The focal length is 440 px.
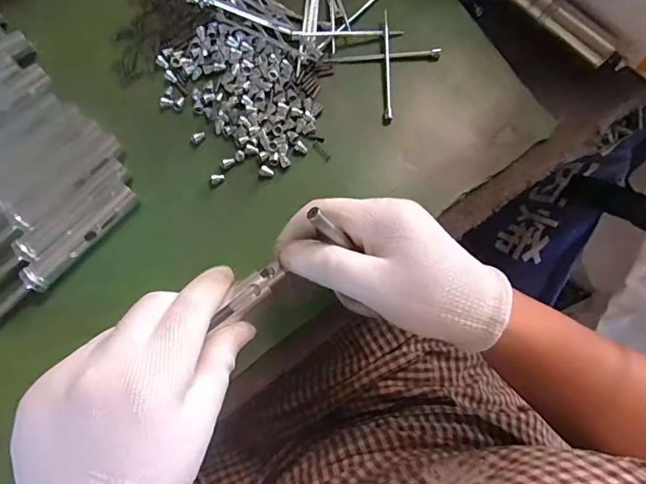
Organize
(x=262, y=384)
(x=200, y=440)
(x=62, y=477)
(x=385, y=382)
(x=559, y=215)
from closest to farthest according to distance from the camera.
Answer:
1. (x=62, y=477)
2. (x=200, y=440)
3. (x=262, y=384)
4. (x=385, y=382)
5. (x=559, y=215)

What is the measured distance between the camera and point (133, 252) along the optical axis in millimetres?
311

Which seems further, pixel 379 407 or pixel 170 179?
pixel 379 407

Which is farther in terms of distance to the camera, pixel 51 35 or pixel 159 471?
pixel 51 35

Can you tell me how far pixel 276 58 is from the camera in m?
0.336

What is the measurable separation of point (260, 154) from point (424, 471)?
0.781 ft

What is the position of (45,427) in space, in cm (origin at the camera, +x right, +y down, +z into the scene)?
(-11.6, 7.7, 18.3)

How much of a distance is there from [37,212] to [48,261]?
0.037m

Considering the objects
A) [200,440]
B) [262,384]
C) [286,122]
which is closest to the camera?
[200,440]

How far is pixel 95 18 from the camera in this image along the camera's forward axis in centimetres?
33.9

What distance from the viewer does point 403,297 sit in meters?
0.230

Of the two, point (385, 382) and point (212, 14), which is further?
point (385, 382)

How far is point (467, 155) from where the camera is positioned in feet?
1.094

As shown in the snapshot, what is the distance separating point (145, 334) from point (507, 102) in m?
0.299

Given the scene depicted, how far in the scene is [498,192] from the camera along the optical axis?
333 mm

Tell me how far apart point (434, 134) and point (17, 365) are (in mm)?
336

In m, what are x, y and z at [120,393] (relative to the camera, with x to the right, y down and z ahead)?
(-0.083, 0.062, 0.180)

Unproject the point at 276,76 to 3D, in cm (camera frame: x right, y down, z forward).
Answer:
(-3.6, -12.6, 33.3)

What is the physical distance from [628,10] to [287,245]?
306mm

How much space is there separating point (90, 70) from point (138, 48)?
40 mm

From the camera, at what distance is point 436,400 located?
40.2 cm

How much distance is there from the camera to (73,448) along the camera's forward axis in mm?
180

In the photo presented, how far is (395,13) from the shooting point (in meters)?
0.353
